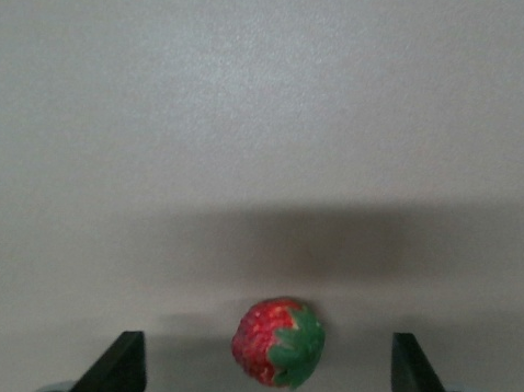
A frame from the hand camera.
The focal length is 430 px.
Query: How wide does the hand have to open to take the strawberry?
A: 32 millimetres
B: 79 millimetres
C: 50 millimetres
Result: A
